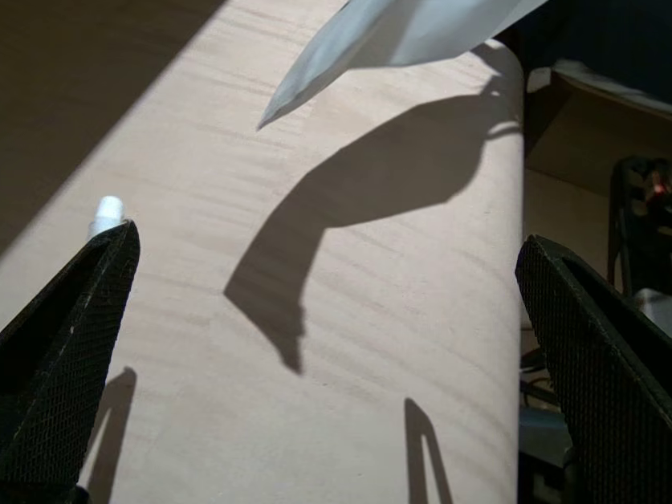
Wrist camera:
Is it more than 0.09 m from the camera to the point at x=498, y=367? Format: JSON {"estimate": true}
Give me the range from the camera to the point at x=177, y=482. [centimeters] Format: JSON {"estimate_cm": 15.0}
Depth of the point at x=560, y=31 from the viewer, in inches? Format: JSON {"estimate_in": 47.6}
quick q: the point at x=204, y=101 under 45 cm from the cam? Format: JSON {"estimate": true}
